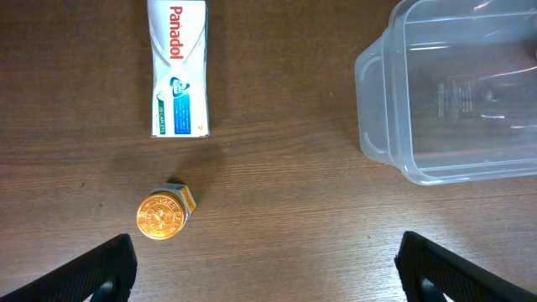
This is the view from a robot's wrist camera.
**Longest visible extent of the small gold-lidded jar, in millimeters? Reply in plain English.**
End to end, the small gold-lidded jar spans about 55 mm.

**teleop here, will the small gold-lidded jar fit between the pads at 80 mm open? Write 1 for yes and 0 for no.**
1

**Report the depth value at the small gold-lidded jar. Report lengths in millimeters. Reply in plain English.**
From where the picture was taken, the small gold-lidded jar is about 222 mm away.

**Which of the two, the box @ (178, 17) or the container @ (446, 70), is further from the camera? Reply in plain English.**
As for the box @ (178, 17) and the container @ (446, 70), the farther away is the container.

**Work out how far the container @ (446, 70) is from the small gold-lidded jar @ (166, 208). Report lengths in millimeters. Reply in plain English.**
The distance from the container @ (446, 70) to the small gold-lidded jar @ (166, 208) is 314 mm.

